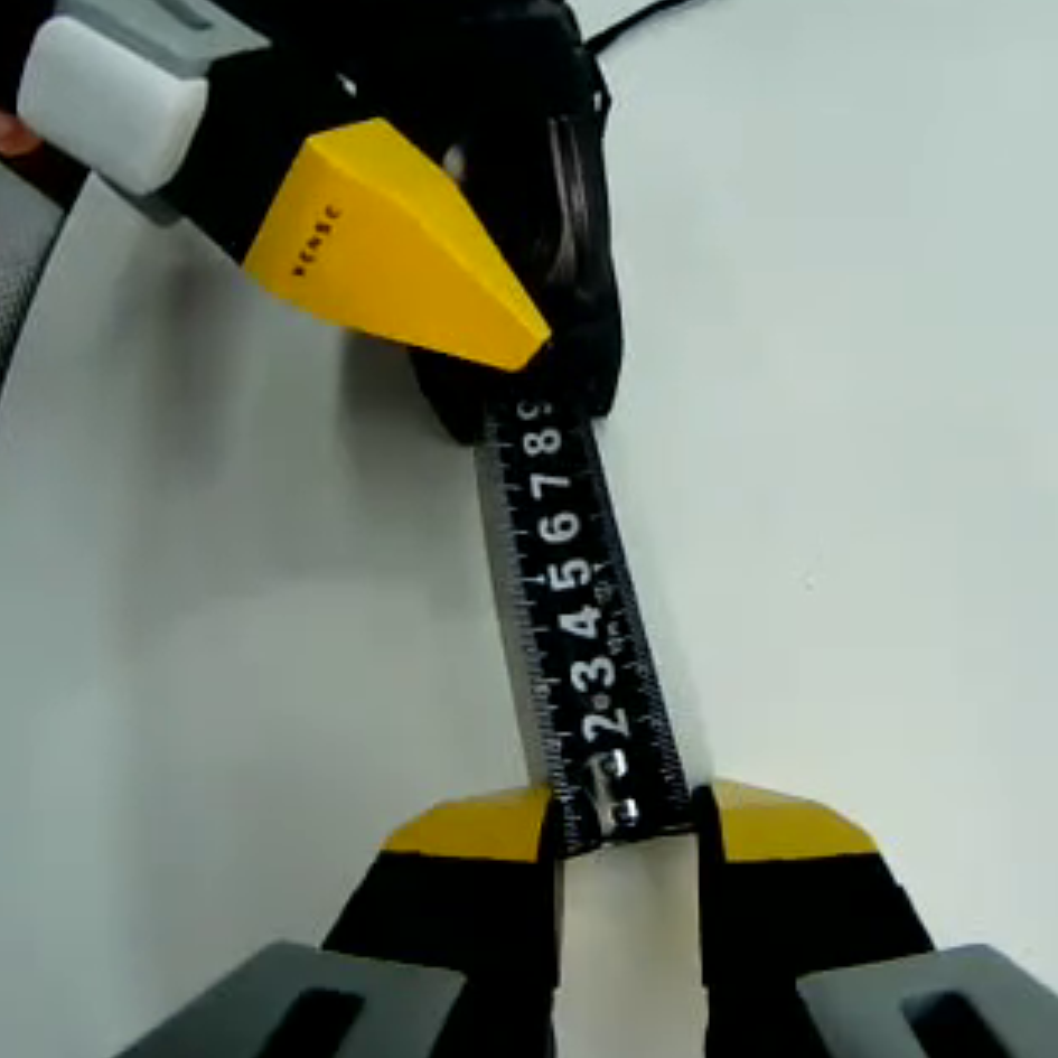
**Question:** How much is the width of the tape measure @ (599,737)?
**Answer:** roughly 24mm

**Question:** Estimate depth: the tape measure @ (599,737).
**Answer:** roughly 116mm

